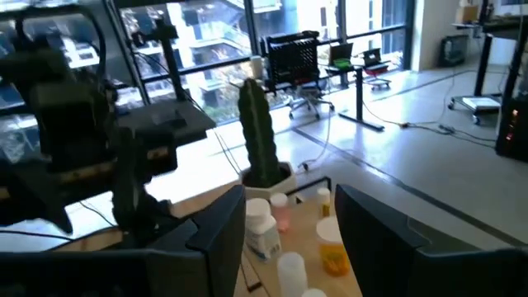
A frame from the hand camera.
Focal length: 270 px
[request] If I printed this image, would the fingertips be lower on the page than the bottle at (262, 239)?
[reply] no
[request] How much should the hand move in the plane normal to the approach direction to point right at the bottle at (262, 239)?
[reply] 0.7 in to the left and 7.4 in down
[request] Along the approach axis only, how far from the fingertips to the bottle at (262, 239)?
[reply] 8.0 in
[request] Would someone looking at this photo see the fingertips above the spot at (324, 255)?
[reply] yes
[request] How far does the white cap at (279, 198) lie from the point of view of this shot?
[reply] 16.5 in
